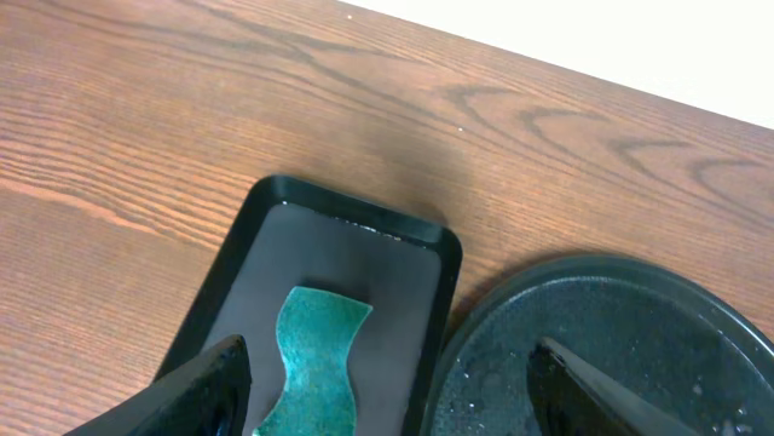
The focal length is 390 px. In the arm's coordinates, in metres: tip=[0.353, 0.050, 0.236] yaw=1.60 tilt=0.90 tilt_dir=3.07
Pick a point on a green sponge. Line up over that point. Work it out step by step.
Green sponge: pixel (313, 362)
Spot straight below the gripper: (349, 388)
Offset right in the image ≈ -0.027 m
Offset up in the image ≈ 0.018 m
Image right, in the arm's axes = (cos(yaw), sin(yaw)) = (cos(1.60), sin(1.60)) = (-0.029, 1.000)
Image up, in the arm's axes = (-sin(yaw), cos(yaw)) = (-1.000, -0.029)
Move = offset right × image right + offset up × image up = -0.027 × (-0.029, 1.000) + 0.018 × (-1.000, -0.029) = (-0.017, -0.028) m
New position = tip + move = (0.353, 0.050) + (-0.017, -0.028) = (0.336, 0.022) m
Length of the move = √((-0.017)² + (-0.028)²) = 0.033 m
Lined up before the move (within 0.02 m)? 0.033 ≥ 0.02, so no
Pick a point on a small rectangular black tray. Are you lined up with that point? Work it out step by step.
Small rectangular black tray: pixel (362, 242)
Spot straight below the gripper: (349, 388)
Offset right in the image ≈ 0.006 m
Offset up in the image ≈ 0.125 m
Image right, in the arm's axes = (cos(yaw), sin(yaw)) = (cos(1.60), sin(1.60)) = (-0.029, 1.000)
Image up, in the arm's axes = (-sin(yaw), cos(yaw)) = (-1.000, -0.029)
Move = offset right × image right + offset up × image up = 0.006 × (-0.029, 1.000) + 0.125 × (-1.000, -0.029) = (-0.125, 0.002) m
New position = tip + move = (0.353, 0.050) + (-0.125, 0.002) = (0.228, 0.052) m
Length of the move = √((-0.125)² + 0.002²) = 0.125 m
Lined up (within 0.02 m)? 0.125 ≥ 0.02, so no
